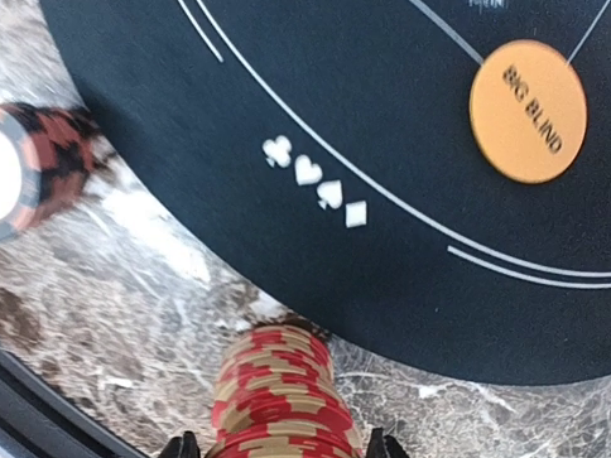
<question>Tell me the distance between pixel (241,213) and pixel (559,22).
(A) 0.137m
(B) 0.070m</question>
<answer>(A)</answer>
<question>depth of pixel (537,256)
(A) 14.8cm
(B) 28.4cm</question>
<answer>(A)</answer>
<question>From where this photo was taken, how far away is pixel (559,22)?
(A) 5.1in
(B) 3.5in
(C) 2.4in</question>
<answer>(A)</answer>
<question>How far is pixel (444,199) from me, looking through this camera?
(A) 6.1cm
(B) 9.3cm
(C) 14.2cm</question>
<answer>(C)</answer>
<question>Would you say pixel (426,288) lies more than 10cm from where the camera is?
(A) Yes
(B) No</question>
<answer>(A)</answer>
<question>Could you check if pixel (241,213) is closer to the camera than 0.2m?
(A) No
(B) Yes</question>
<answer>(B)</answer>
